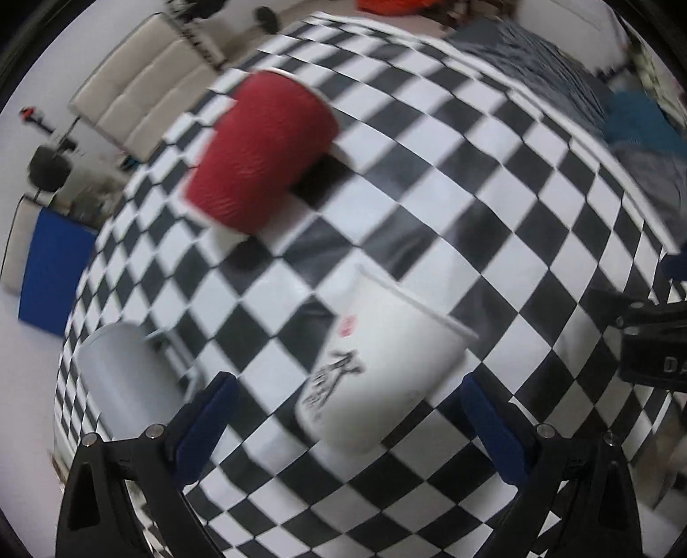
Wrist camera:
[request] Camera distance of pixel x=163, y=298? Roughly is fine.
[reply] 0.23m.
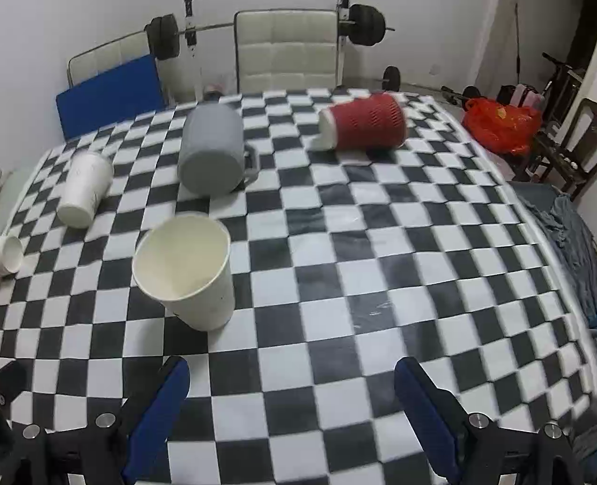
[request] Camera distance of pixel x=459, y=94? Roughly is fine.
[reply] 2.30m.
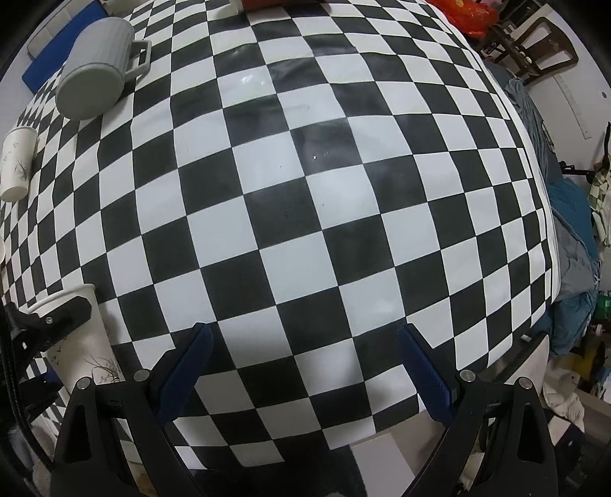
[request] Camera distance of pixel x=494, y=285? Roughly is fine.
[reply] 0.19m.
